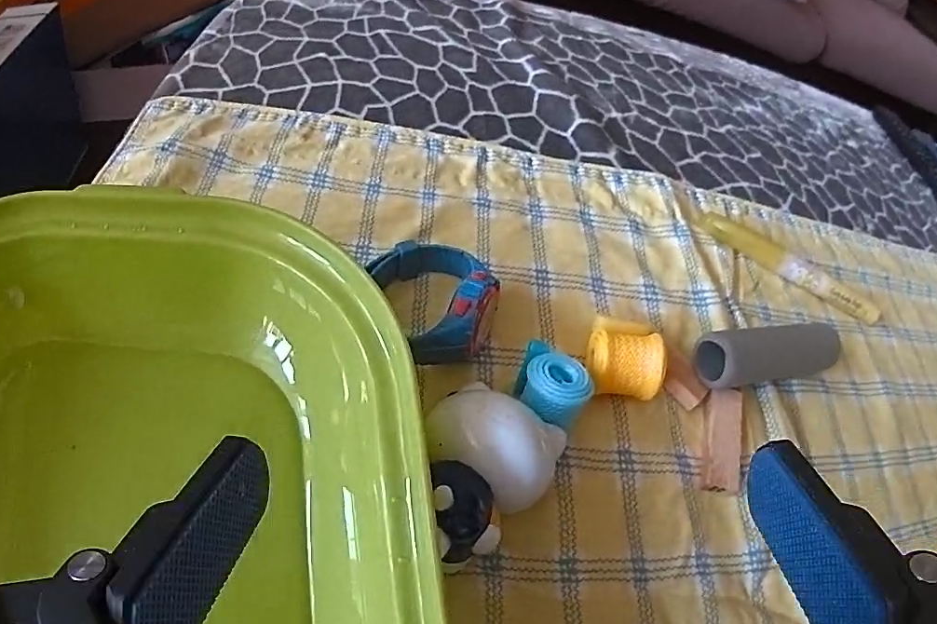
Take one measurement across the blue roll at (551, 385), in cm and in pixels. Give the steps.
Actual size ≈ 2.8 cm
Opposite edges: (519, 368), (585, 403)
Size in the image = √((585 - 519)² + (403 - 368)²) = 75 px
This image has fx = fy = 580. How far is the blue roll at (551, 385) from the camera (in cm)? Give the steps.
Distance from the camera = focal length × actual size / size in the image = 580 × 2.8 / 75 = 21.7 cm
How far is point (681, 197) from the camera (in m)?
0.351
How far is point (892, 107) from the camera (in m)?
1.135
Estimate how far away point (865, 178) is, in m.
0.480
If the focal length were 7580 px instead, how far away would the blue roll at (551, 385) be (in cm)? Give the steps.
Distance from the camera = focal length × actual size / size in the image = 7580 × 2.8 / 75 = 283.0 cm
